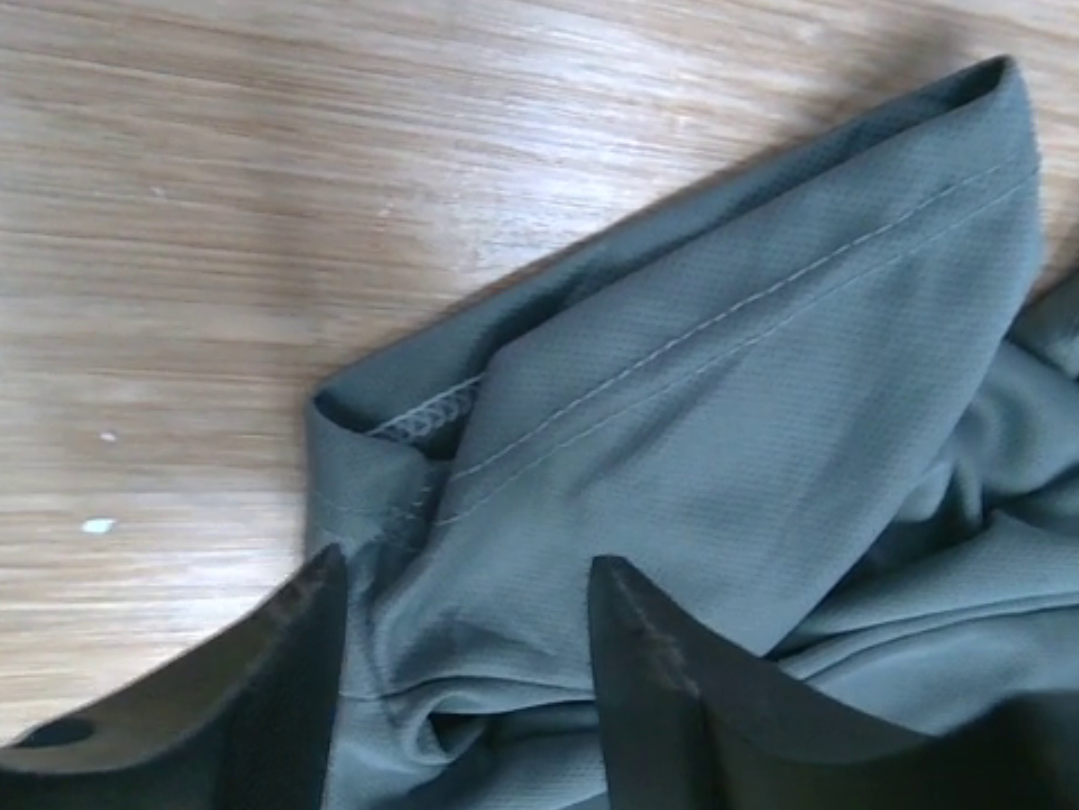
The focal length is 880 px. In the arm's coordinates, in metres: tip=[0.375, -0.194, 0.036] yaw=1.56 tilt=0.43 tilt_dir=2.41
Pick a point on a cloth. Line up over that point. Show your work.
Cloth: pixel (777, 393)
Going straight down, the gripper lands at: (458, 535)
Gap right in the picture ~ 0.057 m
Gap up in the picture ~ 0.024 m
Picture right, in the arm's axes = (cos(yaw), sin(yaw)) = (cos(1.56), sin(1.56)) = (0.011, 1.000)
Picture up, in the arm's axes = (-sin(yaw), cos(yaw)) = (-1.000, 0.011)
Move = gap right * picture right + gap up * picture up = 0.057 * (0.011, 1.000) + 0.024 * (-1.000, 0.011) = (-0.023, 0.057) m
New position = tip + move = (0.375, -0.194) + (-0.023, 0.057) = (0.352, -0.137) m
Length of the move = sqrt((-0.023)**2 + 0.057**2) = 0.061 m
Lined up already (within 0.02 m)? 0.061 >= 0.02, so no
